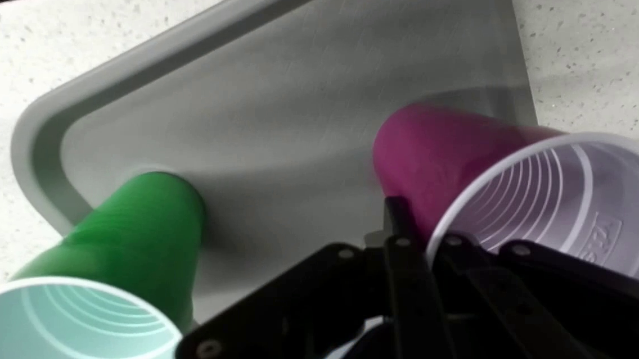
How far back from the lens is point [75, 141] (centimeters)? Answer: 25.7 cm
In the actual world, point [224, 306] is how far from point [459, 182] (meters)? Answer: 0.254 m
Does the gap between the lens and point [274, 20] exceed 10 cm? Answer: Yes
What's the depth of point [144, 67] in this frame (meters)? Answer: 0.225 m
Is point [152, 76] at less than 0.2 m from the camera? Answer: No
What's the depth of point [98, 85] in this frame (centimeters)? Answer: 22.6 cm
